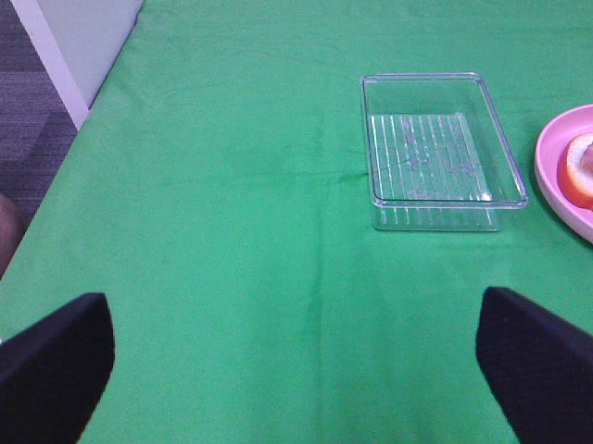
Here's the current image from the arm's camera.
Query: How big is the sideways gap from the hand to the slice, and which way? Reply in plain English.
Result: 28.3cm right to line up with the slice.
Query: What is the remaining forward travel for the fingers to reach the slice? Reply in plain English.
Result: Roughly 33.5cm ahead of the tips.
